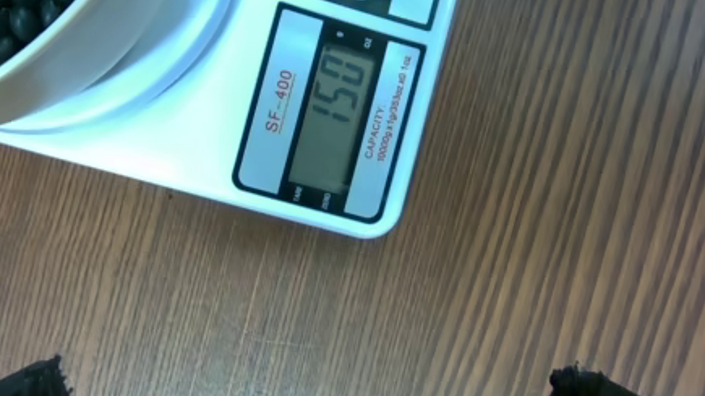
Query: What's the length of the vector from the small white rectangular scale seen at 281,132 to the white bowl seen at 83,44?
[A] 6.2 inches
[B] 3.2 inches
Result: B
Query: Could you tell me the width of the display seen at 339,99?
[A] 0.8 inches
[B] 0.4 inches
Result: A
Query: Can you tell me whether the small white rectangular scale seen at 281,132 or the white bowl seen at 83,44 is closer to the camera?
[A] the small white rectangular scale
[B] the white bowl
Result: B
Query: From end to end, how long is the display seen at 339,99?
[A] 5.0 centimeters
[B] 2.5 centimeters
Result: A
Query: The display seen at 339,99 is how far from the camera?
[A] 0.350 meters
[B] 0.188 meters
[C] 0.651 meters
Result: B
